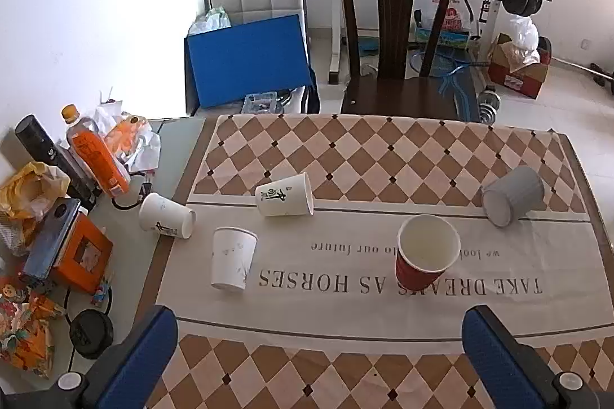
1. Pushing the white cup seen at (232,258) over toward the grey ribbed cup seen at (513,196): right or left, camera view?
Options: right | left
right
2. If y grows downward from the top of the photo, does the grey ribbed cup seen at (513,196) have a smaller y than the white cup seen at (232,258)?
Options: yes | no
yes
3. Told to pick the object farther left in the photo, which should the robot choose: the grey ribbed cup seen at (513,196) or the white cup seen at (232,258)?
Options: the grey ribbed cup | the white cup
the white cup
